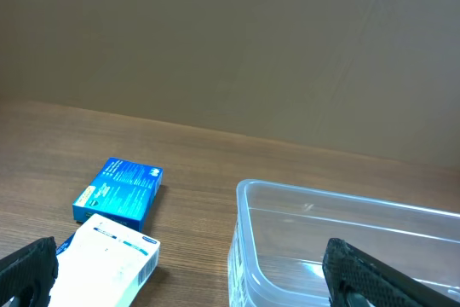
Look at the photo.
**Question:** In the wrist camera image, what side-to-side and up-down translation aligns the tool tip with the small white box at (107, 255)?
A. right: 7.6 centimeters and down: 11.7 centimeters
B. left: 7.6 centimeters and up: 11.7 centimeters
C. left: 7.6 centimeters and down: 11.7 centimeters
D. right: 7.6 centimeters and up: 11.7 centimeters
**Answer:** C

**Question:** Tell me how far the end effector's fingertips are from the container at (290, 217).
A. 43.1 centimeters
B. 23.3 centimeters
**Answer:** B

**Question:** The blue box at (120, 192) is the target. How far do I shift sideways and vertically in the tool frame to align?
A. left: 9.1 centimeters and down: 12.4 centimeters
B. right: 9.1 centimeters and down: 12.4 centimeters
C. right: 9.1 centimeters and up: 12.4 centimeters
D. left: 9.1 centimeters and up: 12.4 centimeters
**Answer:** A

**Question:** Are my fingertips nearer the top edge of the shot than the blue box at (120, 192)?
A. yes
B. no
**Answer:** B

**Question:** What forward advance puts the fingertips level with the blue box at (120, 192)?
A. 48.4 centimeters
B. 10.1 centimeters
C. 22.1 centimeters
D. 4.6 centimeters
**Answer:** C

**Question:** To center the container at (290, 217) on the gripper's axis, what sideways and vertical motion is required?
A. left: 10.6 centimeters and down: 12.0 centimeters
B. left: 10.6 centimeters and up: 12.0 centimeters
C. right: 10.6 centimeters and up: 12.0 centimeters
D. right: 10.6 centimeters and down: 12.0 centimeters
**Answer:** D

